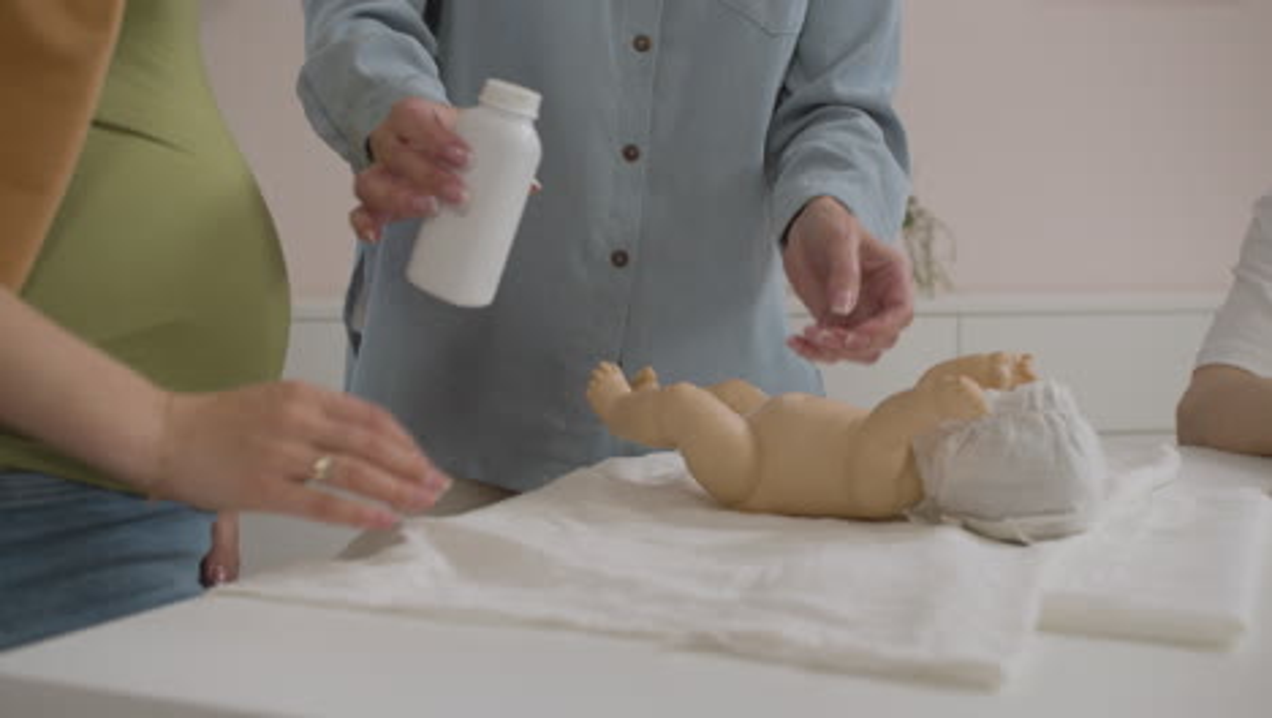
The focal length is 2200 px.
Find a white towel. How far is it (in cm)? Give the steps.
Pixel: (740, 575)
Edge pixels: (226, 591), (1213, 607)
Size in pixels = sqrt((1213 - 226)^2 + (607 - 591)^2) = 987 px
Actual size ≈ 58.0 cm
Depth = focal length * actual size / size in pixels = 2200 * 58.0 / 987 = 129.3 cm
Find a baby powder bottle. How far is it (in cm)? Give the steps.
Pixel: (490, 199)
Edge pixels: (447, 300), (520, 88)
Size in pixels = sqrt((520 - 447)^2 + (300 - 88)^2) = 224 px
Actual size ≈ 14.5 cm
Depth = focal length * actual size / size in pixels = 2200 * 14.5 / 224 = 142.4 cm
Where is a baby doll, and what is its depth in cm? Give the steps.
Pixel: (816, 436)
Edge pixels: (593, 409), (1088, 441)
Size in pixels = sqrt((1088 - 593)^2 + (441 - 409)^2) = 496 px
Actual size ≈ 34.2 cm
Depth = focal length * actual size / size in pixels = 2200 * 34.2 / 496 = 151.7 cm
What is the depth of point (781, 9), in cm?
183.7
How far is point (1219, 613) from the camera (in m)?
1.214
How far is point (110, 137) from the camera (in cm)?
159.6
